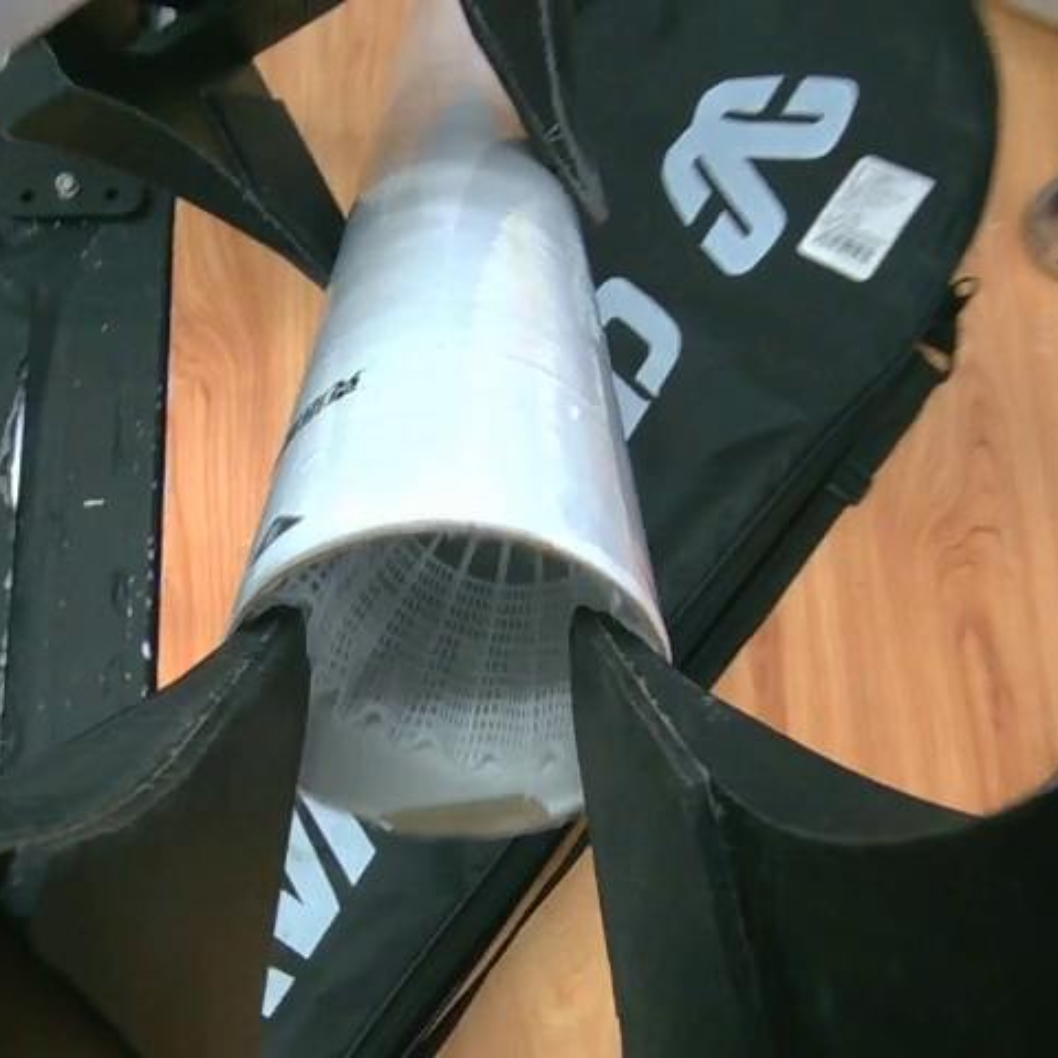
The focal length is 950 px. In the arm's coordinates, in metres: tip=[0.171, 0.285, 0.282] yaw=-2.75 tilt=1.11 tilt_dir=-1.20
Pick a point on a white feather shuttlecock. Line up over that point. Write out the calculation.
White feather shuttlecock: at (446, 717)
Spot straight below the gripper: (407, 648)
Offset right in the image: about 0.007 m
Offset up in the image: about -0.013 m
Image right, in the arm's axes = (cos(yaw), sin(yaw)) = (cos(-2.75), sin(-2.75)) = (-0.924, -0.382)
Image up, in the arm's axes = (-sin(yaw), cos(yaw)) = (0.382, -0.924)
Move = offset right * image right + offset up * image up = 0.007 * (-0.924, -0.382) + (-0.013) * (0.382, -0.924) = (-0.011, 0.009) m
New position = tip + move = (0.171, 0.285) + (-0.011, 0.009) = (0.160, 0.294) m
Distance to move = sqrt((-0.011)^2 + 0.009^2) = 0.014 m
Lined up to begin with (within 0.02 m)? 0.014 < 0.02, so yes
